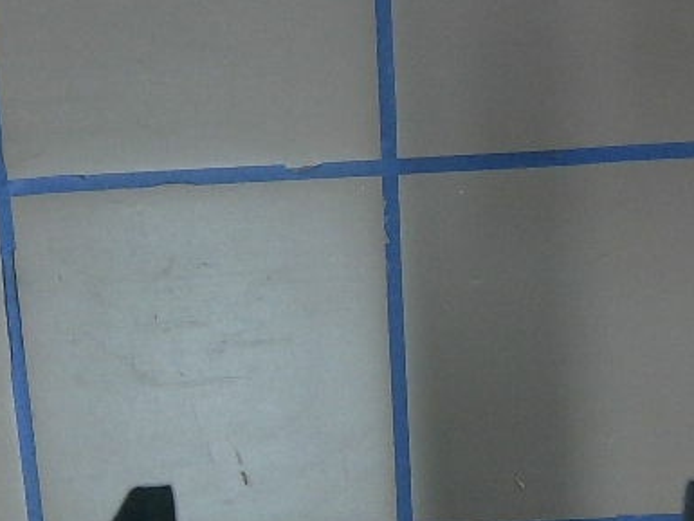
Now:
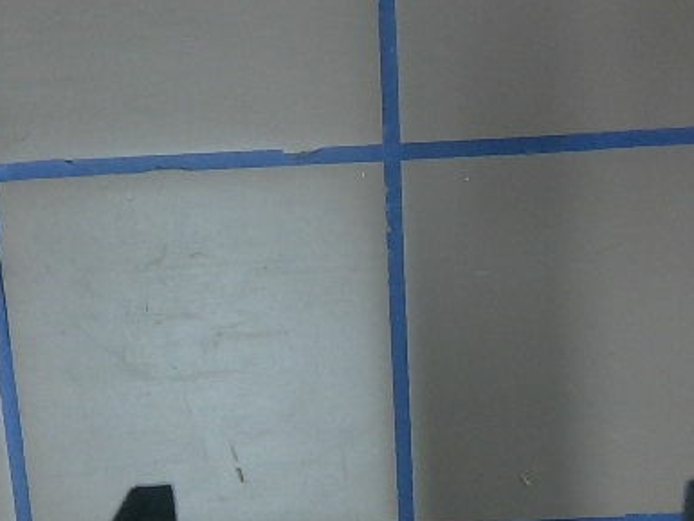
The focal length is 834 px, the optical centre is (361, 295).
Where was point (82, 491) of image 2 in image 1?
[91, 494]
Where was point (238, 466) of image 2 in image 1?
[243, 469]
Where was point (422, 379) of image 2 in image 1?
[420, 384]
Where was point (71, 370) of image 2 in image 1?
[82, 377]
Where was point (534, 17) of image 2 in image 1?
[524, 38]
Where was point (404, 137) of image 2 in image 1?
[401, 153]
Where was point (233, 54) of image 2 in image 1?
[238, 75]
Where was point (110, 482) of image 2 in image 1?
[120, 485]
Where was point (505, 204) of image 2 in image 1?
[498, 216]
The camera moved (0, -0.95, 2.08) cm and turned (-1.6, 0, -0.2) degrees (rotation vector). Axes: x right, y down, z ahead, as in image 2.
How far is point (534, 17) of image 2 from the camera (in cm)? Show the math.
In image 1: (524, 38)
Lens distortion: small
With the camera's turn undone = (524, 38) rotated by (1.6, 0, 0.2) degrees = (526, 13)
Shift in x = 526 - 534 = -8 px, too small to triangulate
Estimated depth ≈ 47.9 cm
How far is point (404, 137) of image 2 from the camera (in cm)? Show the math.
In image 1: (401, 153)
Lens distortion: small
With the camera's turn undone = (401, 153) rotated by (1.6, 0, 0.2) degrees = (402, 129)
Shift in y = 129 - 137 = -8 px, too small to triangulate
Estimated depth ≈ 48.7 cm
